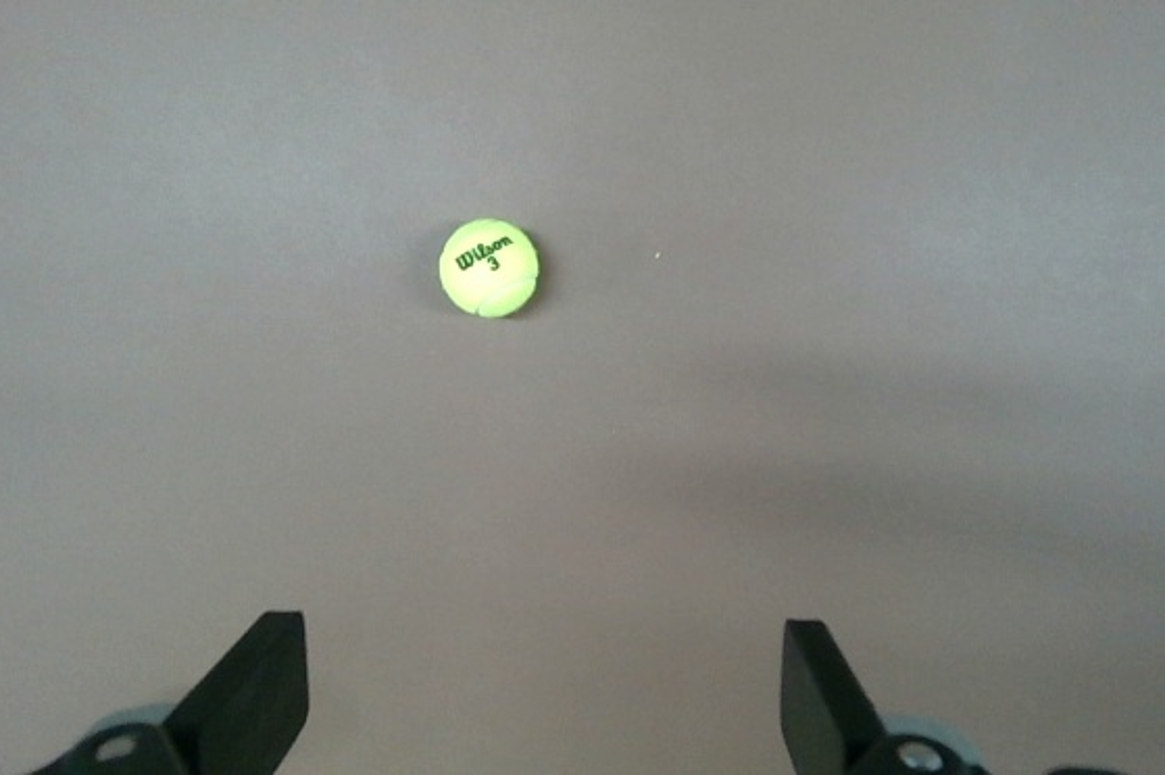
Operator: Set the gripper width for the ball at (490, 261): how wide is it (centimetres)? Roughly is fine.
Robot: 7 cm.
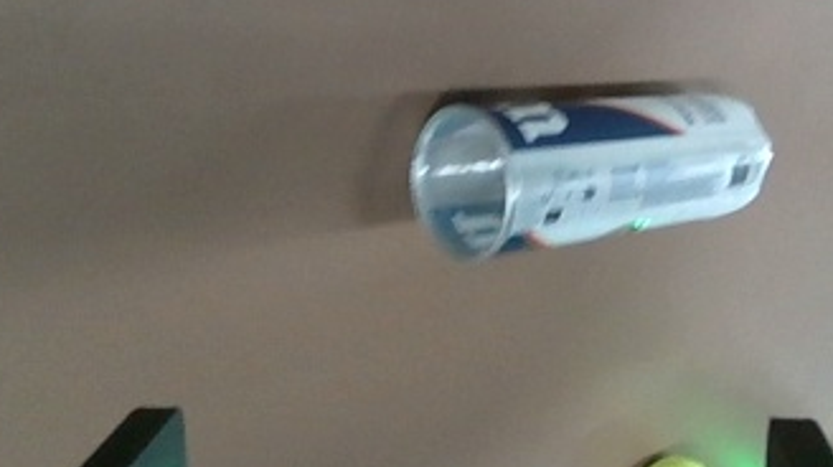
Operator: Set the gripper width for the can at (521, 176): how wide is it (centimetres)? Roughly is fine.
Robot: 7 cm.
